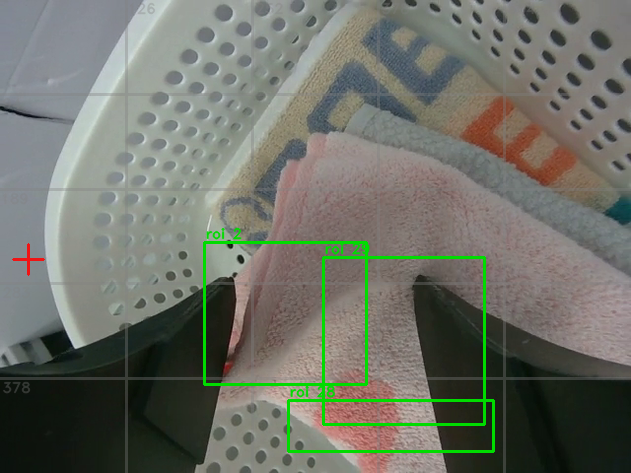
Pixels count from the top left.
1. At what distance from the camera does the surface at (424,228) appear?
Roughly 14.1 cm.
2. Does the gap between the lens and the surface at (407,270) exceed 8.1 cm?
yes
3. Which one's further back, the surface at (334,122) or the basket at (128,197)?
The basket at (128,197) is deeper.
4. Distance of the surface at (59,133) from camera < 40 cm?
yes
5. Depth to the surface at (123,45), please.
Roughly 15.1 cm.
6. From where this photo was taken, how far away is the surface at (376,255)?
Estimated at 14.5 cm.
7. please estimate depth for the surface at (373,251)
The depth is 14.4 cm.
